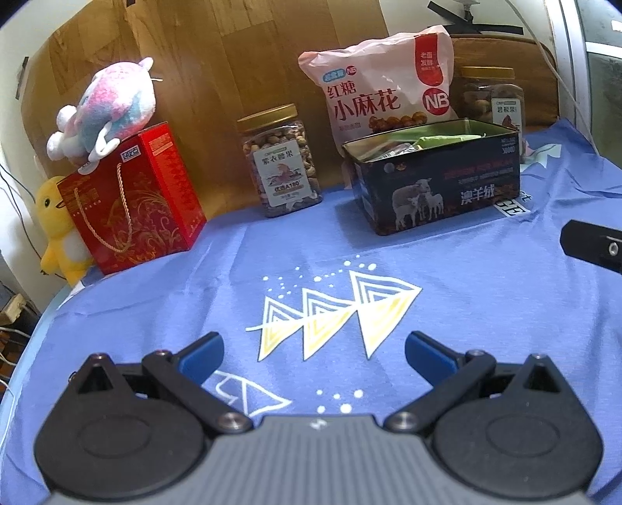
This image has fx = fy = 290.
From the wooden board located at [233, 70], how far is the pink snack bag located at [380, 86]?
0.241 metres
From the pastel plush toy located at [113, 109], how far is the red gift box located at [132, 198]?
0.141 metres
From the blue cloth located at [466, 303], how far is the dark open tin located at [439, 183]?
0.138 metres
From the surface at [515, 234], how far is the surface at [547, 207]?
0.074 metres
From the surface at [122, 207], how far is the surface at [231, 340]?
0.309 metres
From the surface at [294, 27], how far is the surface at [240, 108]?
0.167 metres
